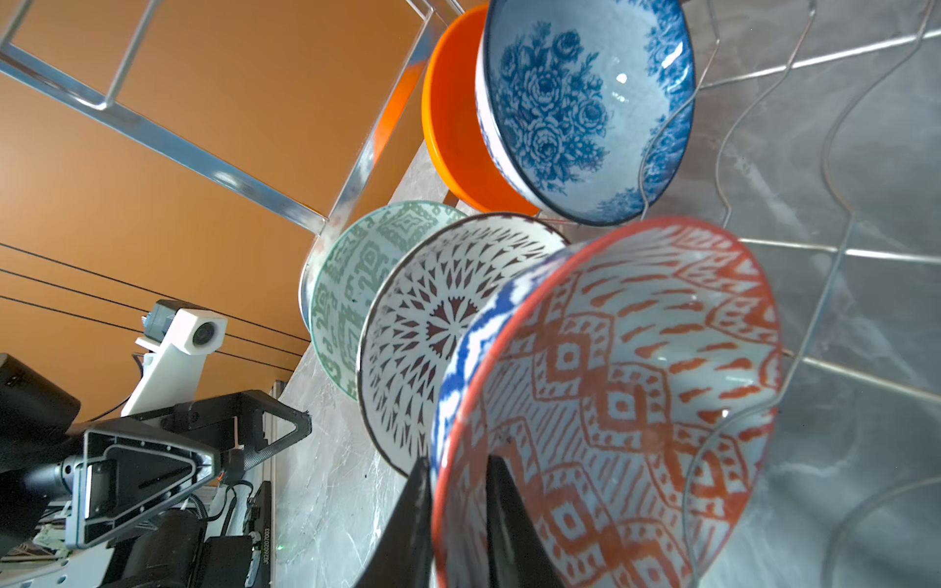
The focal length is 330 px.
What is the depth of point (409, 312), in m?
0.145
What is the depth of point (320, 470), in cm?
41.4
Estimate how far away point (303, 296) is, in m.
0.215
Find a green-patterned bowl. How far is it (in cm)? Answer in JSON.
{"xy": [383, 235], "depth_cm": 20.6}
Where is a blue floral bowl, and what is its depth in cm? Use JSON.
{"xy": [586, 74], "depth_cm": 18.9}
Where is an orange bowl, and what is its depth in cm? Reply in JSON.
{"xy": [462, 160], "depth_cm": 19.4}
